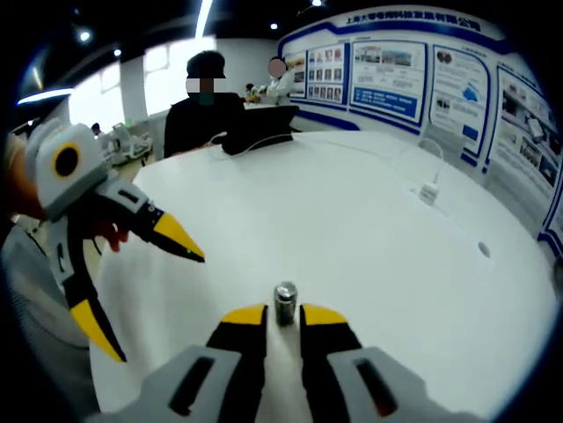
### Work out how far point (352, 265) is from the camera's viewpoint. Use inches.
about 8in

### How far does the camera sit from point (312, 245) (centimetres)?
about 22cm

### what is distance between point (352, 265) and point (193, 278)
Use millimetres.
about 173mm

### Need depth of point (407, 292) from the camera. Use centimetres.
about 16cm

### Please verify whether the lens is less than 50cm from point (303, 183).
yes

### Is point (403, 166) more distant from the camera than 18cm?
yes

